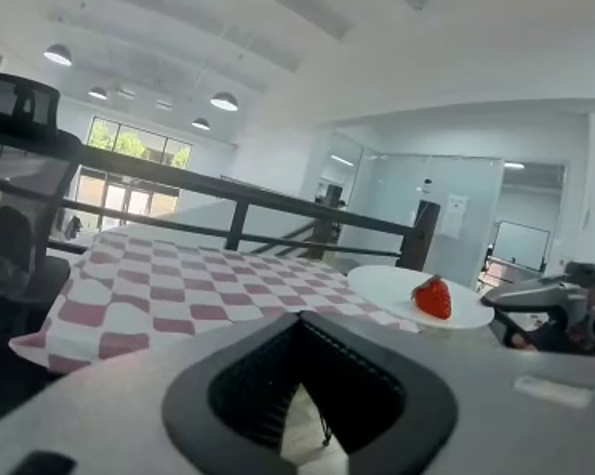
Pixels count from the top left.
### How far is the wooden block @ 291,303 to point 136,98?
Not in frame.

### is point 237,7 closer than 1 meter to the camera
Reply YES or NO.
NO.

### What's the range from the camera to point 483,178?
3.28 meters.

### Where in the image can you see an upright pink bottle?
Not in view.

### Find the plate and give the pixel.
400,287

### I need to know: is the strawberry over 0.38 meters from the camera? Reply YES or NO.
NO.

